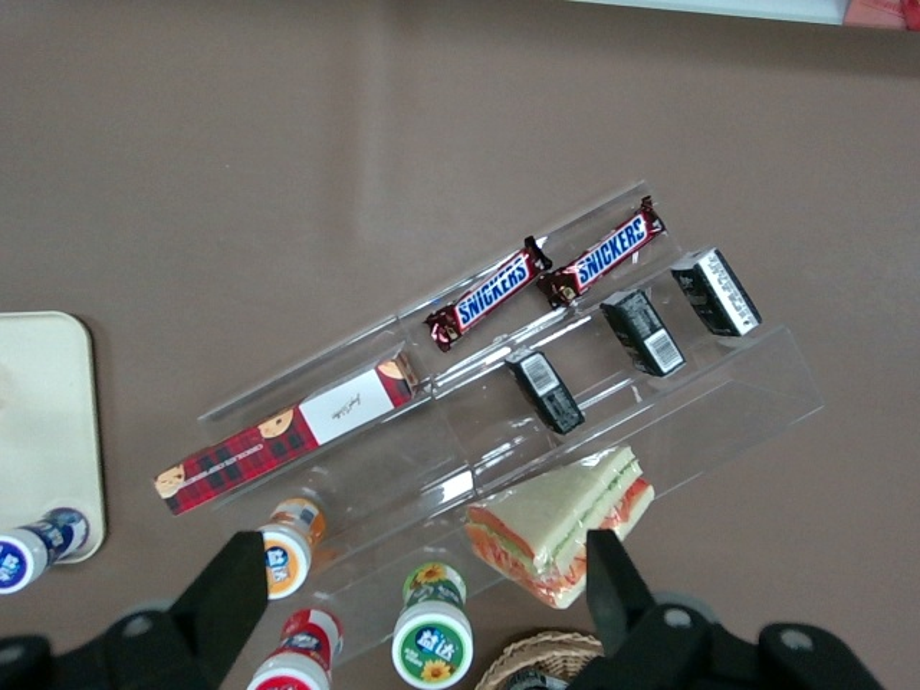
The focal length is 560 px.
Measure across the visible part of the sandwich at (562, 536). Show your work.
True span ≈ 13.9 cm
Edges: (493, 567), (653, 497)
Span in pixels = sqrt((653 - 493)^2 + (567 - 497)^2) = 175 px
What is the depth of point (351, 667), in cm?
60.1
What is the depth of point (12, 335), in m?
0.573
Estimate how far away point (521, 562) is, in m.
0.372
